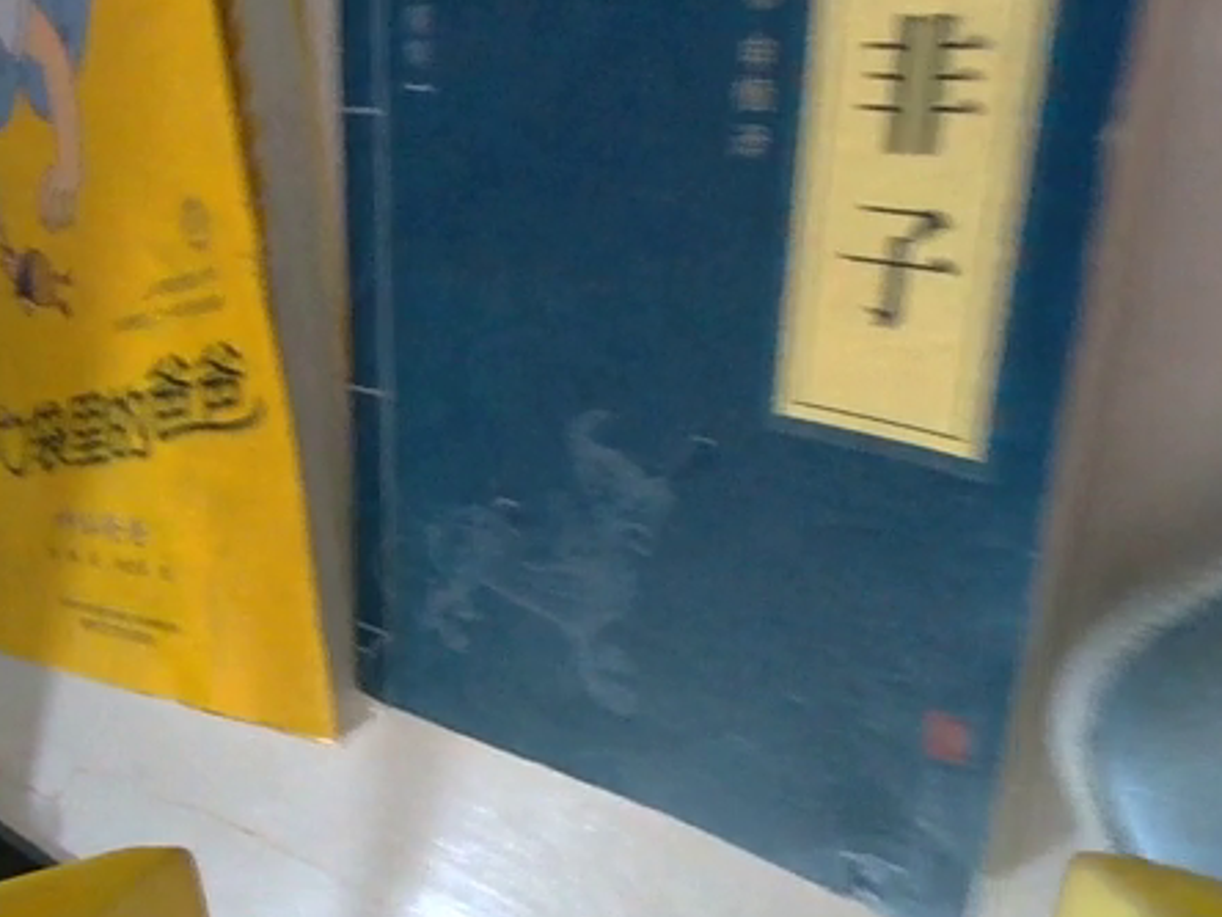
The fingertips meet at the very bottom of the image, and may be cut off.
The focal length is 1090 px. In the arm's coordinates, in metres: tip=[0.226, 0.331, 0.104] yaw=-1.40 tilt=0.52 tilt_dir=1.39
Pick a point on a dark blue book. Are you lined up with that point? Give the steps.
Dark blue book: pixel (719, 249)
Going straight down, the gripper lands at: (873, 617)
Error right in the picture: about -0.027 m
Error up in the picture: about 0.051 m
Picture right, in the arm's axes = (cos(yaw), sin(yaw)) = (cos(-1.40), sin(-1.40)) = (0.170, -0.985)
Picture up, in the arm's axes = (-sin(yaw), cos(yaw)) = (0.985, 0.170)
Move = error right * picture right + error up * picture up = -0.027 * (0.170, -0.985) + 0.051 * (0.985, 0.170) = (0.046, 0.035) m
Target = tip + move = (0.226, 0.331) + (0.046, 0.035) = (0.272, 0.366) m
Length of the move = sqrt(0.046^2 + 0.035^2) = 0.058 m
Lined up (within 0.02 m)? 0.058 >= 0.02, so no
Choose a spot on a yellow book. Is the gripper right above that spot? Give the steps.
Yellow book: pixel (23, 28)
Going straight down, the gripper lands at: (873, 617)
Error right in the picture: about -0.175 m
Error up in the picture: about 0.090 m
Picture right, in the arm's axes = (cos(yaw), sin(yaw)) = (cos(-1.40), sin(-1.40)) = (0.170, -0.985)
Picture up, in the arm's axes = (-sin(yaw), cos(yaw)) = (0.985, 0.170)
Move = error right * picture right + error up * picture up = -0.175 * (0.170, -0.985) + 0.090 * (0.985, 0.170) = (0.059, 0.188) m
Target = tip + move = (0.226, 0.331) + (0.059, 0.188) = (0.285, 0.519) m
Length of the move = sqrt(0.059^2 + 0.188^2) = 0.197 m
Lined up (within 0.02 m)? 0.197 >= 0.02, so no
